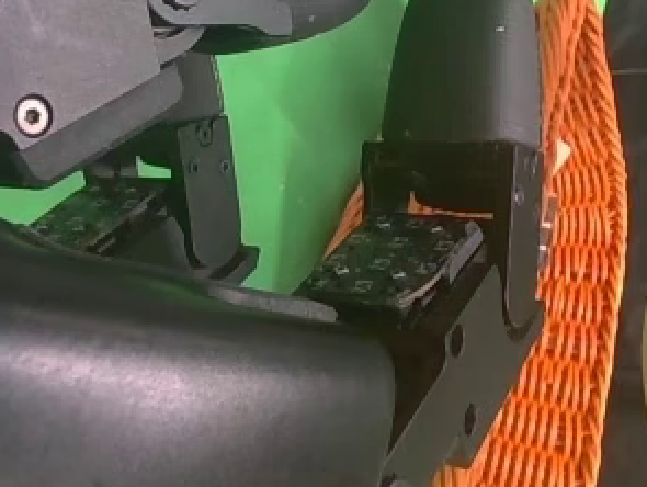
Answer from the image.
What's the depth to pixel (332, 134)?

That's 333 mm.

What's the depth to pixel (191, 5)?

That's 118 mm.

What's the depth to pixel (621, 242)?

That's 451 mm.

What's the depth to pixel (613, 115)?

That's 419 mm.

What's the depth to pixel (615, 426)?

That's 861 mm.

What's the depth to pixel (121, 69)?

That's 110 mm.

